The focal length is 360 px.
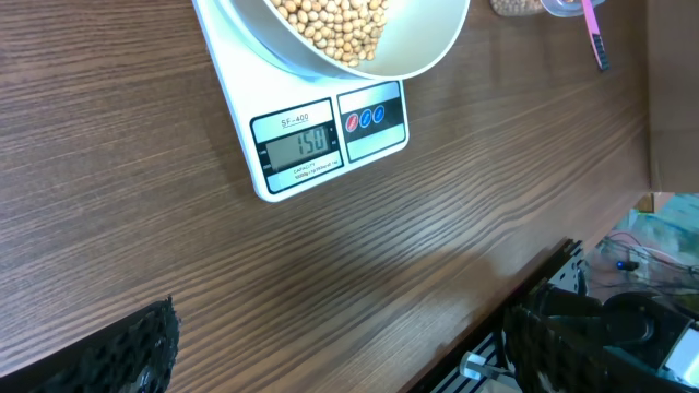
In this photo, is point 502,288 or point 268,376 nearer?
point 268,376

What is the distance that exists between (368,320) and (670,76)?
807 mm

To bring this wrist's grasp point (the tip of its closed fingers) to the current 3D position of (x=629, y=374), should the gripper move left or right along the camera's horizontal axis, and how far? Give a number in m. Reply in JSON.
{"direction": "right", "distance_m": 0.050}

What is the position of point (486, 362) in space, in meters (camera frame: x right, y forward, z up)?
(0.168, 0.433, -0.203)

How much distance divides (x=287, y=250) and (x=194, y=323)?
82 mm

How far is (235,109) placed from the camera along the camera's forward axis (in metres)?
0.228

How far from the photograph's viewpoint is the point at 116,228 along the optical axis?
8.36 inches

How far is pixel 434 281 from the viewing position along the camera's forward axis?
385 mm

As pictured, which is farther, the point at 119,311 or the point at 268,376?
the point at 268,376

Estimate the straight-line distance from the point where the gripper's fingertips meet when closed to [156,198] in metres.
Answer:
0.180

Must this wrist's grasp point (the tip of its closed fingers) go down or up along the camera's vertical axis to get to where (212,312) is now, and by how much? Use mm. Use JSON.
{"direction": "down", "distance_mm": 48}

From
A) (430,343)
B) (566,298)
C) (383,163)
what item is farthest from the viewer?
(566,298)

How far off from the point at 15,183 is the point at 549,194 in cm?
57.9

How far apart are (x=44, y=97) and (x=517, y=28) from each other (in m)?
0.476

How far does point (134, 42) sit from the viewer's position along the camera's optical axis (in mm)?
211

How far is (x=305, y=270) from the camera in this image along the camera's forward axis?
291 mm

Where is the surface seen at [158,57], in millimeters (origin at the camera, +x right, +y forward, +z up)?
(-119, 218, 87)

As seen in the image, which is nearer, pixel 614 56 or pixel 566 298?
pixel 566 298

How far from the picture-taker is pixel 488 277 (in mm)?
446

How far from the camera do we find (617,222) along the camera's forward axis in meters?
0.684

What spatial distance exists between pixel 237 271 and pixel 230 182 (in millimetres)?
65

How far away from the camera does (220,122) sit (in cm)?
24.3

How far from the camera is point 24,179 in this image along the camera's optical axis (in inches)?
7.36

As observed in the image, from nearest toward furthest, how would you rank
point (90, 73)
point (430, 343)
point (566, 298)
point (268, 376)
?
point (90, 73), point (268, 376), point (430, 343), point (566, 298)

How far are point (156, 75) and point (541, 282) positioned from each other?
0.506 meters

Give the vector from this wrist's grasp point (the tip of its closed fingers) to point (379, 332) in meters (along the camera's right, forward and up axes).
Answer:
(0.030, 0.249, -0.097)

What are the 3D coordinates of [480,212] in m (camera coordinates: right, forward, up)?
(0.155, 0.422, -0.017)
